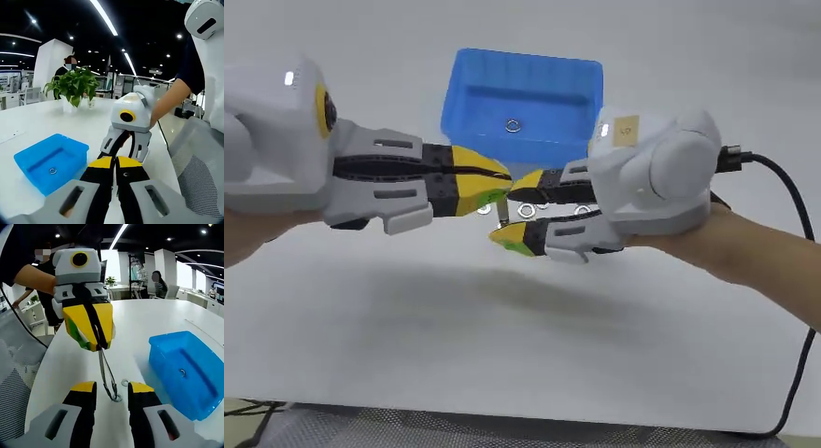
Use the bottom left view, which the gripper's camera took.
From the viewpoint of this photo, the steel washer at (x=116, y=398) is thirteen centimetres away.
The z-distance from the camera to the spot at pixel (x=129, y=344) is twenty-five centimetres.
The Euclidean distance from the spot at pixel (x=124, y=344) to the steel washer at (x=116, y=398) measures fourteen centimetres.
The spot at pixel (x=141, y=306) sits fifty-five centimetres from the camera.
